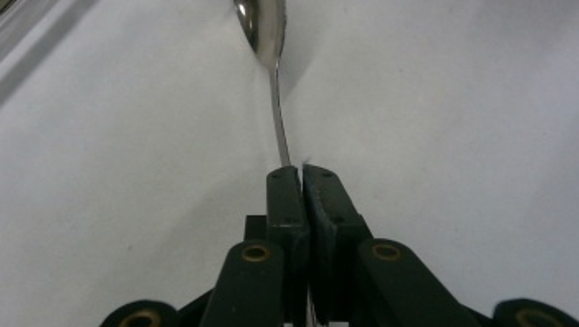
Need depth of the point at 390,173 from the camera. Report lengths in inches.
5.0 in
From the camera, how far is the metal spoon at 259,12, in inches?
4.7 in
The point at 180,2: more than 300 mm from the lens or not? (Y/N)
N
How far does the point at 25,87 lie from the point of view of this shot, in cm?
12.9 cm
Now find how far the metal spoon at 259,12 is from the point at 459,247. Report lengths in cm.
10.3 cm
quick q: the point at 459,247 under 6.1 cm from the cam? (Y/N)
N
